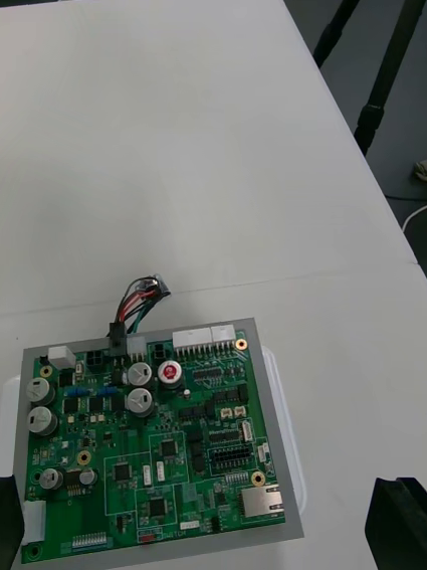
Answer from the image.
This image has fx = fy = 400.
(1) Along the viewing direction, how far away is the point at (314, 103)? I need it in cm. Round it. Digits only.
Solution: 74
(2) Need the closer of the point at (402, 50) and the point at (319, 266) to the camera.
Solution: point at (319, 266)
(3) Say how far the point at (44, 363) is from the point at (200, 223). I need it in cm. Round it. Digits only.
Solution: 34
